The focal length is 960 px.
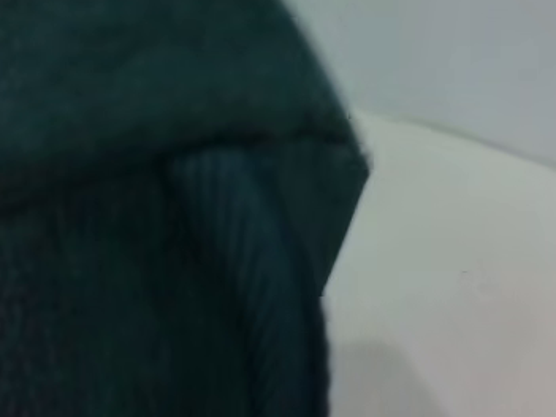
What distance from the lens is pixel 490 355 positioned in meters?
0.326

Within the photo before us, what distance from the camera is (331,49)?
0.485 metres

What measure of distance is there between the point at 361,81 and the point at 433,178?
0.078 meters

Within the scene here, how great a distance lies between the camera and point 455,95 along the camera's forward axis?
1.439 feet

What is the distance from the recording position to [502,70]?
41.1 centimetres

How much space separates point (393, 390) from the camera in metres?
0.318

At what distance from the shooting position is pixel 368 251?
1.263 ft

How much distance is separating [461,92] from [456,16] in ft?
0.124

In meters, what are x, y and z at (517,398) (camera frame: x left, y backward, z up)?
(-0.076, -0.309, -0.060)

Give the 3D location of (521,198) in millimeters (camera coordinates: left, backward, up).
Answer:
(-103, -403, 4)

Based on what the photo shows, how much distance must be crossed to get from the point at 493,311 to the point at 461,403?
0.155 ft

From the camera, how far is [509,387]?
0.313 meters

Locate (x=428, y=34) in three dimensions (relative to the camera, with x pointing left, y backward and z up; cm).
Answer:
(-6.9, -43.1, 7.9)

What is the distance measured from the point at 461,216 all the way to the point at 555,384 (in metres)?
0.102

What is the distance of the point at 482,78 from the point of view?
1.382 feet

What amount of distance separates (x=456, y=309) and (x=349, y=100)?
17.4cm

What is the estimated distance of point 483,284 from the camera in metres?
0.359
